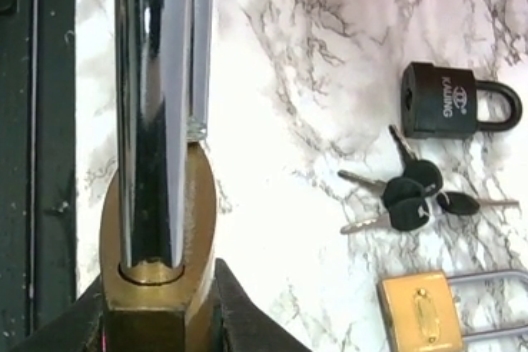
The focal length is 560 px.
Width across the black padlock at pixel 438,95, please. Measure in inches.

2.1 in

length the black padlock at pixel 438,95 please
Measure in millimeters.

91 mm

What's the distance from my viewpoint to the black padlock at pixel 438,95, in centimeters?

41.3 cm

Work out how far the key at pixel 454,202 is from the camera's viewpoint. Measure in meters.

0.407 m

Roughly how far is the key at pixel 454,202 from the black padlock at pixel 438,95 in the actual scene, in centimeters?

8.0 cm

